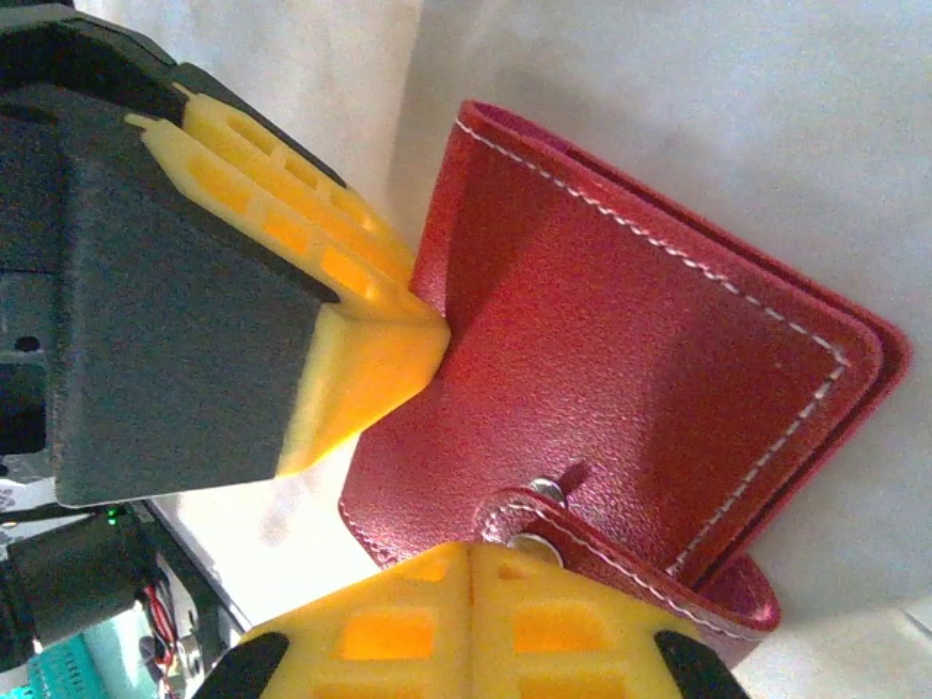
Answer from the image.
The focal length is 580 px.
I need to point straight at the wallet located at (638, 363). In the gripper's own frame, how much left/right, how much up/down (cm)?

right 2.5 cm and up 3.4 cm

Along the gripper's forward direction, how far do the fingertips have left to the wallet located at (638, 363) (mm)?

8 mm

